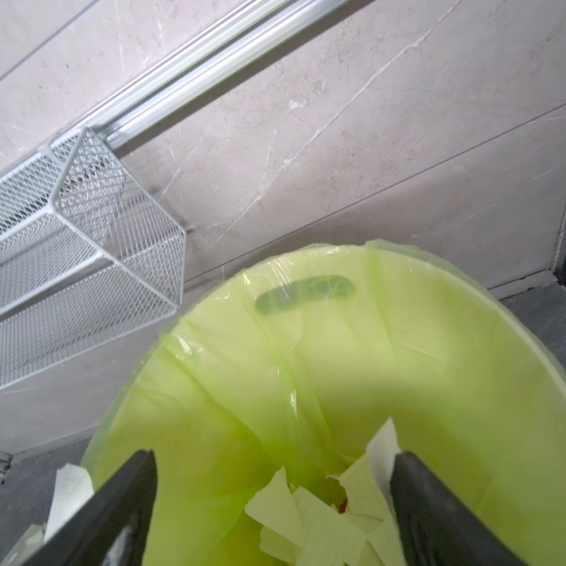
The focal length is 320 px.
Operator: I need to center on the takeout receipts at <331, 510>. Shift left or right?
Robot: right
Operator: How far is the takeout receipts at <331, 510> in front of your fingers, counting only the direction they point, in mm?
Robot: 118
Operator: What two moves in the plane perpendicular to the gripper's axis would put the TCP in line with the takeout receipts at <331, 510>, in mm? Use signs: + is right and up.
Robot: 49, -228
